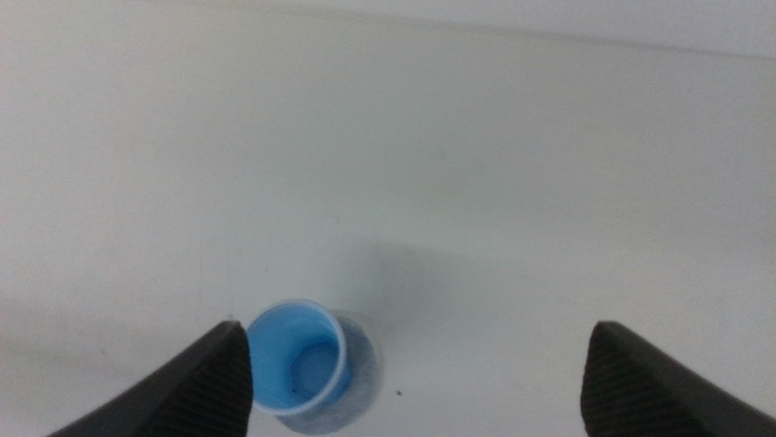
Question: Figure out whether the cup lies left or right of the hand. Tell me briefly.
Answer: Going by the photo, left.

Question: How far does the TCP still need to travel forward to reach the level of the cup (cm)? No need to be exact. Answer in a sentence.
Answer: It's 25 centimetres.

